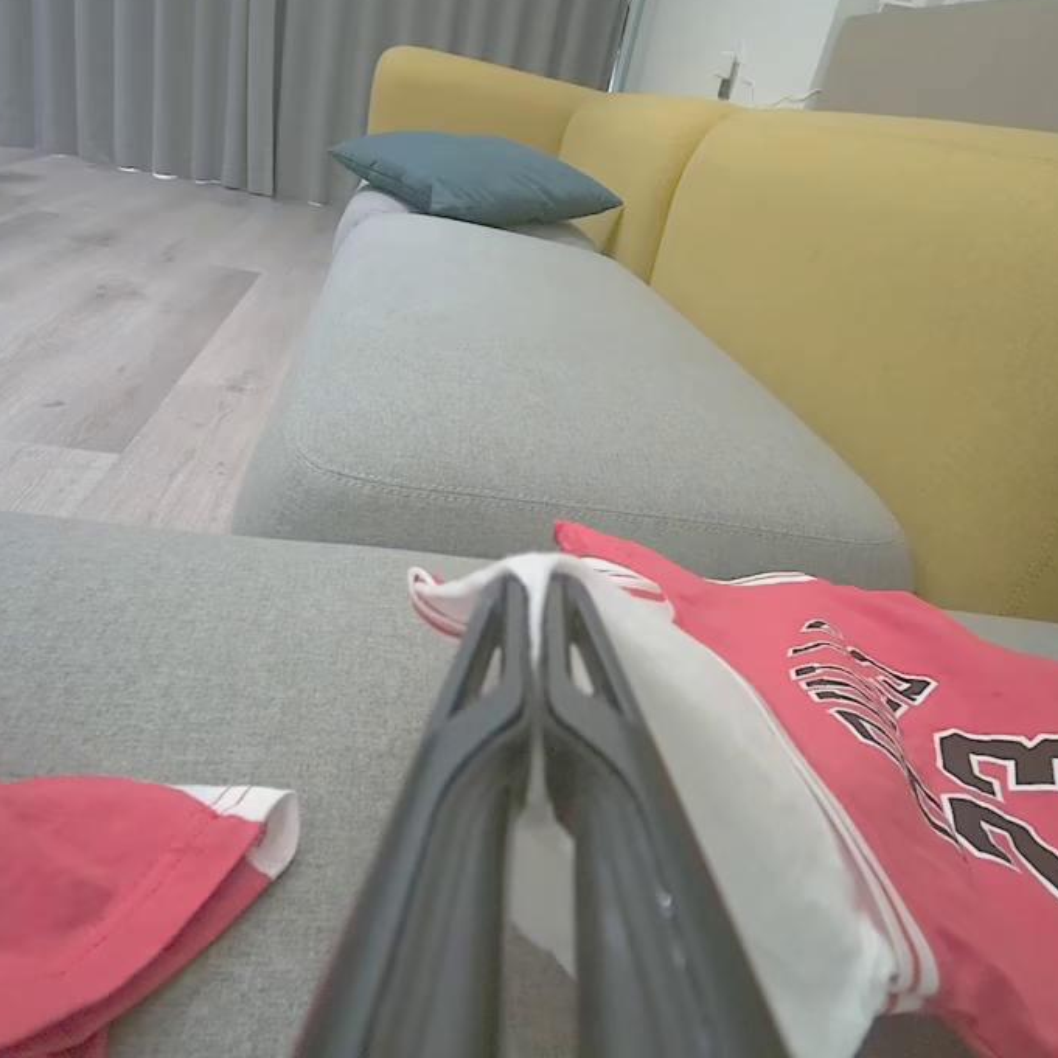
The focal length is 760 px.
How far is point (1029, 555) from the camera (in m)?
0.614
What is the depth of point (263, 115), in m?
3.161
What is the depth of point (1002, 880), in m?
0.243
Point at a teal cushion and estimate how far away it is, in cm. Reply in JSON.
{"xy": [473, 177], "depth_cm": 150.9}
